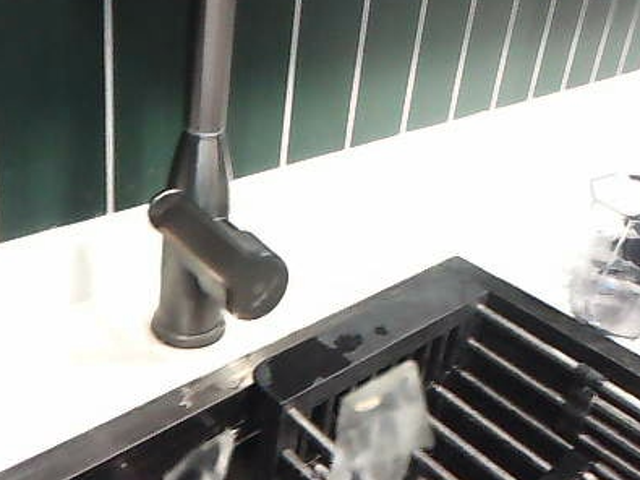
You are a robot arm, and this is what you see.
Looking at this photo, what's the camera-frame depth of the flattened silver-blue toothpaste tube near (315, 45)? I can't answer that: there isn't a flattened silver-blue toothpaste tube in the photo.
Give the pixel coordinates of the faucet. (208, 88)
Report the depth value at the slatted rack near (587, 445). About 51.9 centimeters
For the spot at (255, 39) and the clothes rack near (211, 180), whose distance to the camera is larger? I don't see any clothes rack in this image.
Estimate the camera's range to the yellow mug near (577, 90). I don't see any yellow mug in this image.
